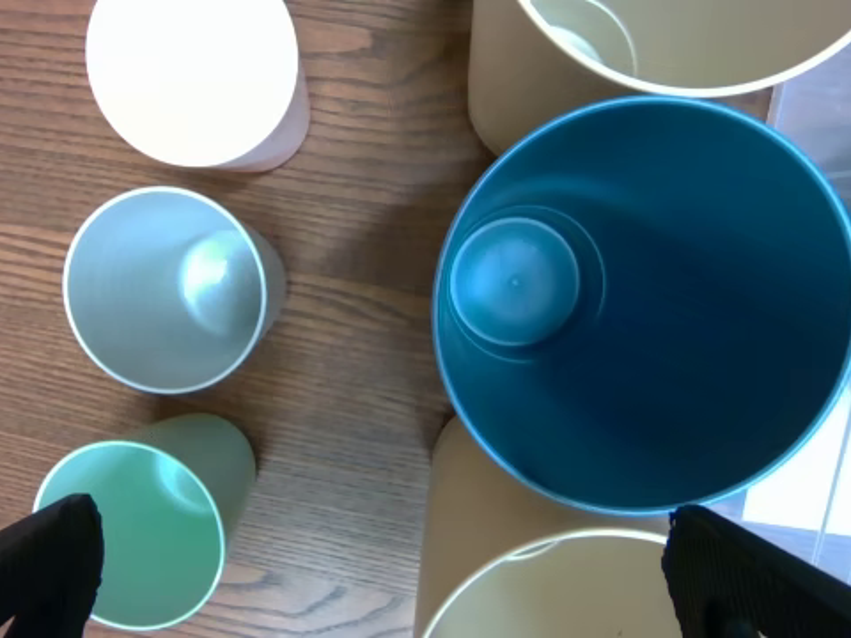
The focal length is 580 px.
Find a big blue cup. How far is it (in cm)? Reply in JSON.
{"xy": [648, 289], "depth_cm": 21.5}
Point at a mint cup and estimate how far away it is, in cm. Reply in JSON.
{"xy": [167, 479], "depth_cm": 30.4}
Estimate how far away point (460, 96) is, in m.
0.279
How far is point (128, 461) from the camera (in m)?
0.275
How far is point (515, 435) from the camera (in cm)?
15.2
